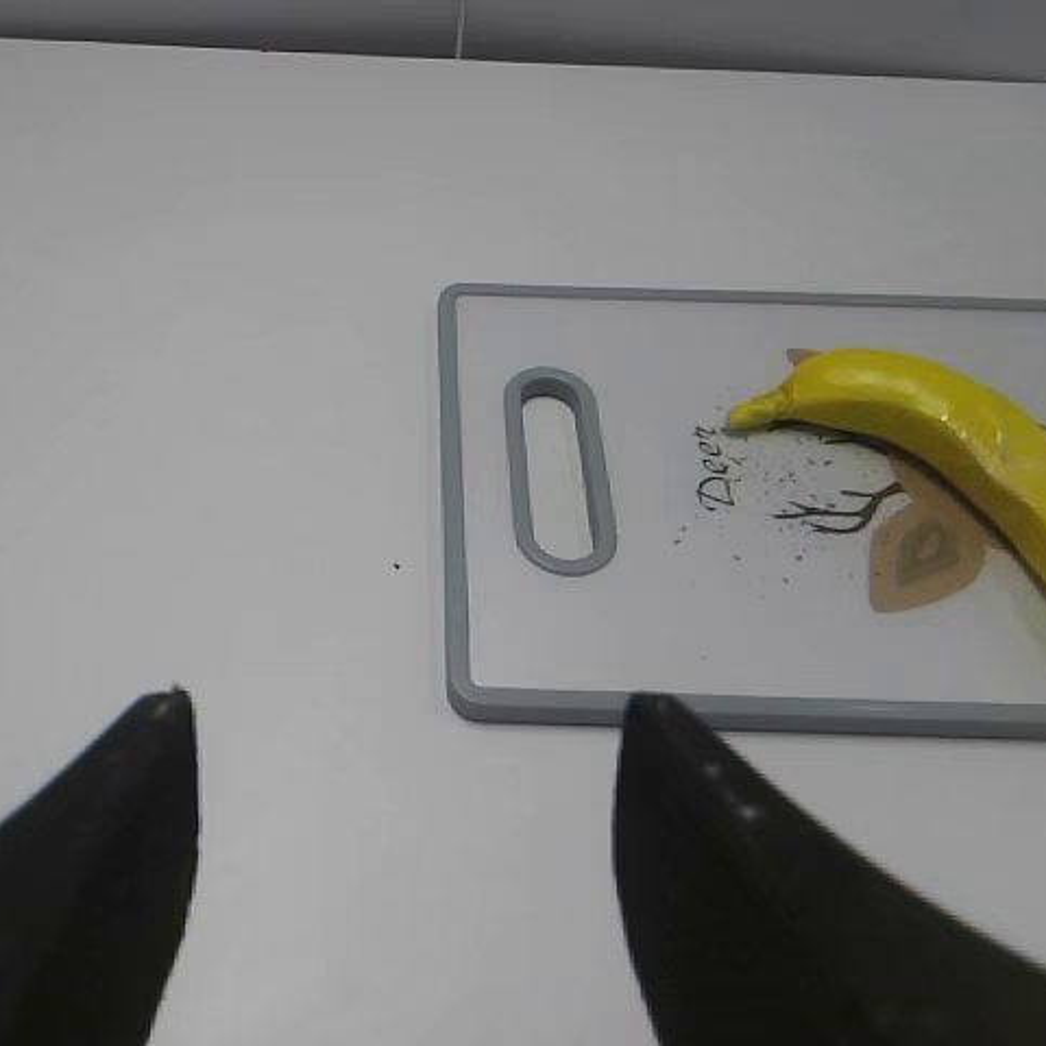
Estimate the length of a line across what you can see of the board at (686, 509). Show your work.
Actual span ≈ 21.3 cm
Edge pixels: (444, 503), (976, 517)
Span in pixels = √((976 - 444)² + (517 - 503)²) = 532 px
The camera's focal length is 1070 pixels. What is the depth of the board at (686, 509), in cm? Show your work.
Depth = focal length · actual span / span in pixels = 1070 · 21.3 / 532 = 42.8 cm
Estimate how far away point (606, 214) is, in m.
0.56
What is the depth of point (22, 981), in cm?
6.8
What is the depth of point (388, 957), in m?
0.32
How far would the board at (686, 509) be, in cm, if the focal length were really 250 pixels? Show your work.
Depth = focal length · actual span / span in pixels = 250 · 21.3 / 532 = 10.0 cm
